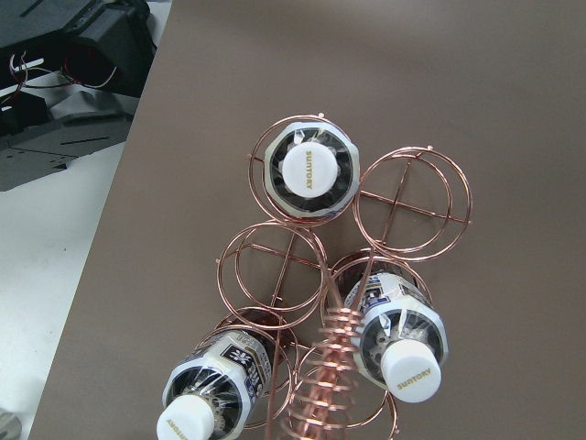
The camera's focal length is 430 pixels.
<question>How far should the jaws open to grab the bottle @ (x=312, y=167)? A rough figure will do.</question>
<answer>about 0.06 m</answer>
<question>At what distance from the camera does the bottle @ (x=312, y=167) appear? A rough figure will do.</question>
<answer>about 0.26 m</answer>
